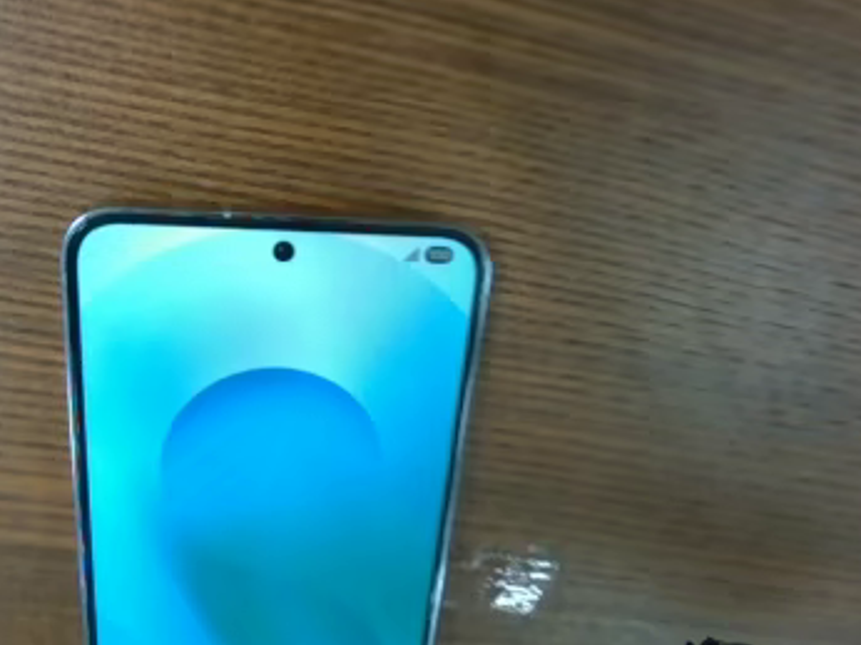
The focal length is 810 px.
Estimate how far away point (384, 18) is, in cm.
13.0
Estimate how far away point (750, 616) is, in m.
0.19
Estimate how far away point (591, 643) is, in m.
0.19
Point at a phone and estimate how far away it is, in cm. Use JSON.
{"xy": [272, 332], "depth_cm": 13.8}
